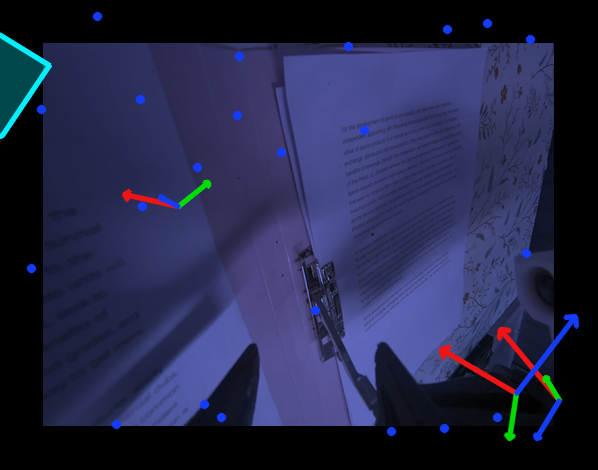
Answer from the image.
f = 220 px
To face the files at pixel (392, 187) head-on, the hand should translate 6.4 centimetres to the right and 3.8 centimetres up.
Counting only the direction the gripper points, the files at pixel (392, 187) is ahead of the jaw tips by 11.0 centimetres.
